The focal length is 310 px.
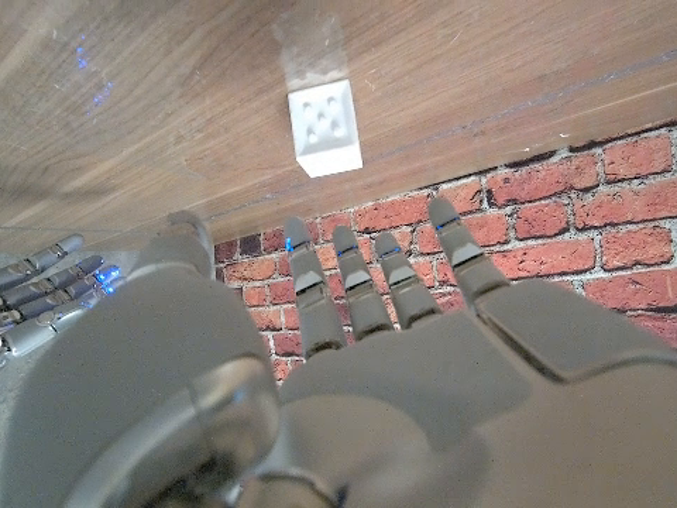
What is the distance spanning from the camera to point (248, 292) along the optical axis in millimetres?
940

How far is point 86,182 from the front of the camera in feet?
1.22

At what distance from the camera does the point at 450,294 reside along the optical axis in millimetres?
670

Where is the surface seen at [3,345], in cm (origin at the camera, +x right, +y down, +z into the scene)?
(-27.8, 7.0, 26.0)

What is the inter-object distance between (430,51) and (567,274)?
0.52 metres

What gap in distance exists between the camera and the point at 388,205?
0.72 meters

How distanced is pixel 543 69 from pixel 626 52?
76 mm

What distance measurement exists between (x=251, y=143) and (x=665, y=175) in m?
0.65

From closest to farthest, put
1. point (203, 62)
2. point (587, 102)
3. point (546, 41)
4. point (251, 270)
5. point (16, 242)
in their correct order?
1. point (203, 62)
2. point (546, 41)
3. point (587, 102)
4. point (16, 242)
5. point (251, 270)

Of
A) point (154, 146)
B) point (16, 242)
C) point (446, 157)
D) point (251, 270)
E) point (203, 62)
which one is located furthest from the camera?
point (251, 270)

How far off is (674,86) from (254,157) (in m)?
0.52

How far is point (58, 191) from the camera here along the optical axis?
384 mm

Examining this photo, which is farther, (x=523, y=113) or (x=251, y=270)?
(x=251, y=270)

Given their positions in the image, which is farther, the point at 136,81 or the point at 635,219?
the point at 635,219

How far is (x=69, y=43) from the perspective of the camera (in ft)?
0.60

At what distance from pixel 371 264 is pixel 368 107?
0.47m

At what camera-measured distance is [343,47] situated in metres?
0.22

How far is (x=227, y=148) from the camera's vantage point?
0.35 meters

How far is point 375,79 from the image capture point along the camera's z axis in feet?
0.87

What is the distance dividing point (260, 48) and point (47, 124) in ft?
0.61

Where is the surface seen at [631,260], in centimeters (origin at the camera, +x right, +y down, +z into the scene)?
(50.2, 1.1, 53.4)

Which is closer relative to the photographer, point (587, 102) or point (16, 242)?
point (587, 102)

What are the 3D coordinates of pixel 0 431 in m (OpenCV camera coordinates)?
(-0.650, 0.314, 0.602)
